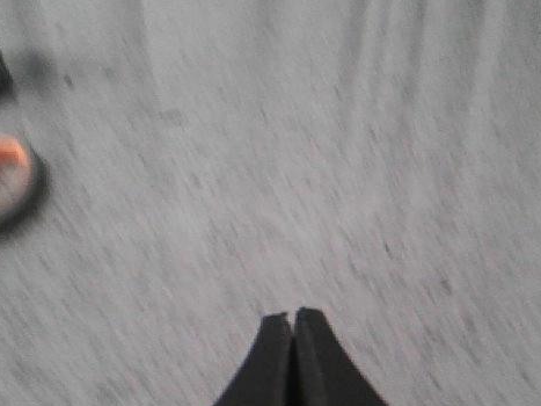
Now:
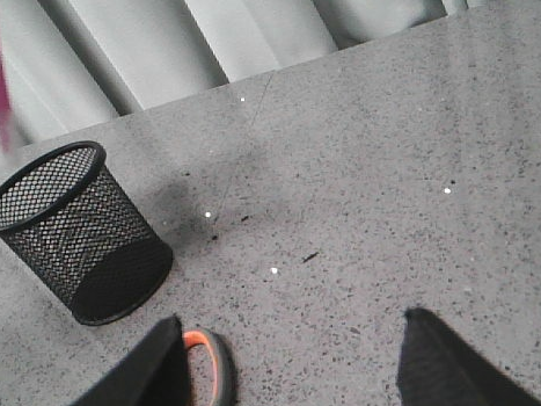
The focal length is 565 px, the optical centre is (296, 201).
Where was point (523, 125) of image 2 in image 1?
[413, 65]
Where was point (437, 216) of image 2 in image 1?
[311, 109]
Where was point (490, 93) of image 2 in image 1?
[392, 38]
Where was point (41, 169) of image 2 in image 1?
out of view
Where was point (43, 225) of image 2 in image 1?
out of view
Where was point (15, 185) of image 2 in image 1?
out of view
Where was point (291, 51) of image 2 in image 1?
out of view
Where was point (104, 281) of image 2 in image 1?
out of view
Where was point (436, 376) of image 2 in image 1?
on the gripper
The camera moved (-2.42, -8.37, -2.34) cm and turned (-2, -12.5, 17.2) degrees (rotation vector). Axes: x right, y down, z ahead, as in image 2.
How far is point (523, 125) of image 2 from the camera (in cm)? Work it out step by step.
Same point in image 1: (413, 65)
Lens distortion: small
Without the rotation = (413, 65) rotated by (2, 12.5, -17.2) degrees = (496, -15)
Disparity in y = -15 - 125 = -140 px
Pixels from centre = -15 - 201 = -216 px
Depth = (focal length * move down - pixels from centre * move ahead) / disparity = (565 * (-8.37) - (-216) * (-2.34)) / (-140) = (-4729.05 - 505.44) / (-140) = -5234.49 / (-140) = 37.4 cm
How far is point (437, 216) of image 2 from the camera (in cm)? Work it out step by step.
Same point in image 1: (311, 109)
Lens distortion: small
Without the rotation = (311, 109) rotated by (2, 12.5, -17.2) degrees = (403, 67)
Disparity in y = 67 - 216 = -149 px
Pixels from centre = 67 - 201 = -134 px
Depth = (focal length * move down - pixels from centre * move ahead) / disparity = (565 * (-8.37) - (-134) * (-2.34)) / (-149) = (-4729.05 - 313.56) / (-149) = -5042.61 / (-149) = 33.8 cm
